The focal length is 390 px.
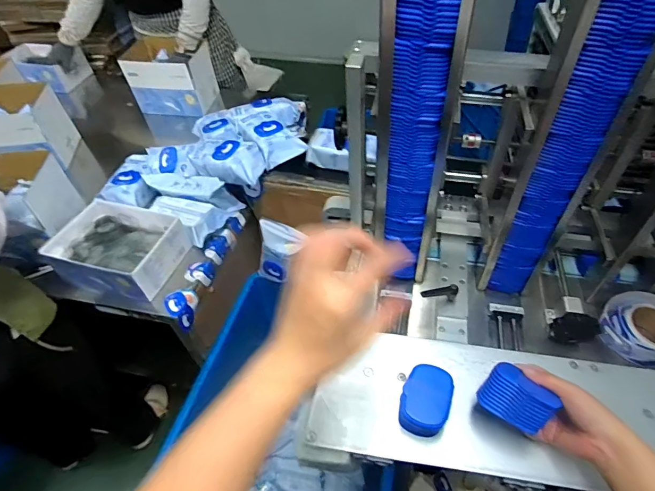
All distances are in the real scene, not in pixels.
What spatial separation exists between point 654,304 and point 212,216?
1.014 metres

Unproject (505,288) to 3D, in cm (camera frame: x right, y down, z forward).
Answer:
(33.2, 8.0, 69.5)

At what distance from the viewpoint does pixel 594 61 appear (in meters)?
0.395

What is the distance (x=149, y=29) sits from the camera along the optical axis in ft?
5.093

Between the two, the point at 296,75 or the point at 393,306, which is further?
the point at 296,75

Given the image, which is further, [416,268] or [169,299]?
[169,299]

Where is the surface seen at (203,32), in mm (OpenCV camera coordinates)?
(-453, -796, 1531)

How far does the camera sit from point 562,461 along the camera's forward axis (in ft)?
1.542

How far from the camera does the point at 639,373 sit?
54.7 centimetres

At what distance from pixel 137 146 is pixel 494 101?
1767mm

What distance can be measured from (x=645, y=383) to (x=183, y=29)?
1.693m

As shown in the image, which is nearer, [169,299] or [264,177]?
[169,299]

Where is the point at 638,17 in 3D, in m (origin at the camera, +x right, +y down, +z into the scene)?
(0.304, -0.224, 0.353)

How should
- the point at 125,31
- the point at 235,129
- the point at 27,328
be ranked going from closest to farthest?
the point at 27,328
the point at 235,129
the point at 125,31

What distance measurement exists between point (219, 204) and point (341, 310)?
92.5 centimetres

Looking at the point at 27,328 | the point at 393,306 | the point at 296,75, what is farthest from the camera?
the point at 296,75

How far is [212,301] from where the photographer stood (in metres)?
1.163

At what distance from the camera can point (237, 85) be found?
5.754ft

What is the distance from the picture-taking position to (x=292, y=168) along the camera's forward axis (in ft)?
3.798

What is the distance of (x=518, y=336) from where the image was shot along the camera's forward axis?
0.652 metres

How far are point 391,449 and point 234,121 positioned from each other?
1022 mm

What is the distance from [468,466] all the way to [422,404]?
0.340 ft

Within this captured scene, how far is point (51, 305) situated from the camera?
1022 mm
